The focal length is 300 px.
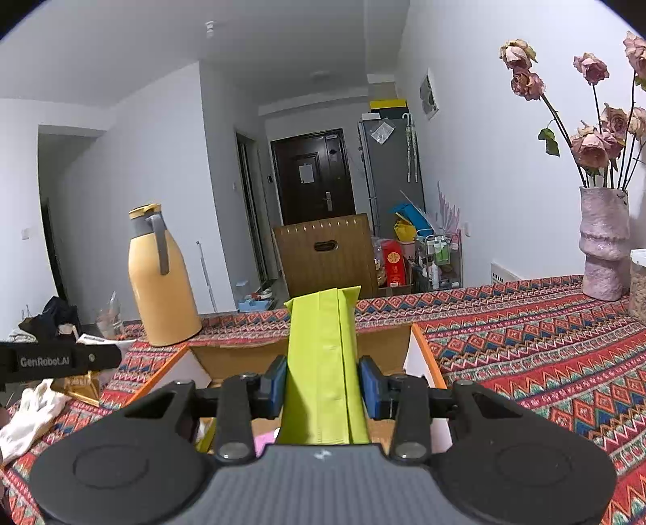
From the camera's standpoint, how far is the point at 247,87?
10.853ft

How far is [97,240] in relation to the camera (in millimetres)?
2860

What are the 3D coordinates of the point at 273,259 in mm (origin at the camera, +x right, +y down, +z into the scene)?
(-737, -463, 4317)

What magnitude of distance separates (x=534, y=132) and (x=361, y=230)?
0.82 meters

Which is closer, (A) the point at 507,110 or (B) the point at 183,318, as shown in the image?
(B) the point at 183,318

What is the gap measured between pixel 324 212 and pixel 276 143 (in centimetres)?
143.0

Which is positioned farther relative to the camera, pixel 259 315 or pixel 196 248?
pixel 196 248

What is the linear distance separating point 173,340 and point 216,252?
7.748 feet

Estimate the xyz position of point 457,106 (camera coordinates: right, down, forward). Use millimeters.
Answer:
(795, -1101, 1418)

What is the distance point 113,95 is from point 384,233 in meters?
3.47

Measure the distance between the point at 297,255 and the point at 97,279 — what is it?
130.55 inches

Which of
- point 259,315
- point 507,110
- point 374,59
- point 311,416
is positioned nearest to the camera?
point 311,416

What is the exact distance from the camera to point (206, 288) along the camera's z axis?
292.6 cm

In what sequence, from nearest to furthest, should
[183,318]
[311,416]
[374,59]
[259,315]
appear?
[311,416] < [183,318] < [259,315] < [374,59]

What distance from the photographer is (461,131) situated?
1.48m

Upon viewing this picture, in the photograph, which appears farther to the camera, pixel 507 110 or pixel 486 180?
pixel 486 180

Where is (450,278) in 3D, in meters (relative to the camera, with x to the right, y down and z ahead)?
(0.897, -0.089, 2.004)

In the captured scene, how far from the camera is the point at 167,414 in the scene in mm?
68

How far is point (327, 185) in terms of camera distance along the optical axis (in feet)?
15.38

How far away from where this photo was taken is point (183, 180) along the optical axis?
8.527 feet

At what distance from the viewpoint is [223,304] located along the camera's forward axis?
2956 mm

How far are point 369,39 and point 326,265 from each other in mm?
2654

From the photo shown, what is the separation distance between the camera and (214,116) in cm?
264.2
